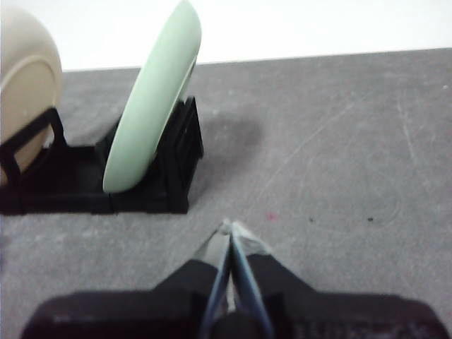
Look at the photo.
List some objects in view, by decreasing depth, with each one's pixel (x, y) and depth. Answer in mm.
1. beige plate: [31, 70], 318 mm
2. light green plate: [157, 87], 233 mm

